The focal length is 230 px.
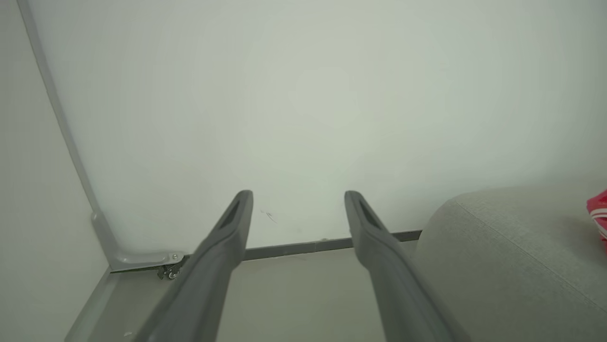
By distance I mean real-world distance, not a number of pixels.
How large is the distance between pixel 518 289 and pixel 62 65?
3.502 feet

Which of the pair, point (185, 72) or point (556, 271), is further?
point (185, 72)

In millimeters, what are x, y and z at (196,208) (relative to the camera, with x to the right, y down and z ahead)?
(-334, 135, 725)

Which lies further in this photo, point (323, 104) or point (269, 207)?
point (269, 207)

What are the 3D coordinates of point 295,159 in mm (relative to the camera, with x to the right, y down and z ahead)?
(-22, -18, 720)

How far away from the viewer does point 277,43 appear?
22.92 inches

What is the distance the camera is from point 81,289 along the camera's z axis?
559mm

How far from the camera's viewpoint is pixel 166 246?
756mm

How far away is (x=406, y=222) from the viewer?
0.908 m

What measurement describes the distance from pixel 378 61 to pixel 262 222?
61.1cm

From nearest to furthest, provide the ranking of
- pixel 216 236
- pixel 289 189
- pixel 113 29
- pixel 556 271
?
pixel 216 236
pixel 556 271
pixel 113 29
pixel 289 189

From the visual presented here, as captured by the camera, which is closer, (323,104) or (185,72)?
(185,72)

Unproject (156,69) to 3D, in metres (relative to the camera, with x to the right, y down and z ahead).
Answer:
(-0.361, -0.238, 0.561)

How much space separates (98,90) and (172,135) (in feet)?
0.654

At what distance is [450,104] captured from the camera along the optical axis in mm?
728

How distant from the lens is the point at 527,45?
681 millimetres

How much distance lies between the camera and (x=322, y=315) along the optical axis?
64.7 centimetres

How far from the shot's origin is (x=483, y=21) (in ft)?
2.073

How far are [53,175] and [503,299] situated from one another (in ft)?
3.224

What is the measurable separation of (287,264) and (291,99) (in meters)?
0.556

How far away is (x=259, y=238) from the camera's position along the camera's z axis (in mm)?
816

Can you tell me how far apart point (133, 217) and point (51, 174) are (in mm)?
245

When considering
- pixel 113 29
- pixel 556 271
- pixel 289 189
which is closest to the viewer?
pixel 556 271
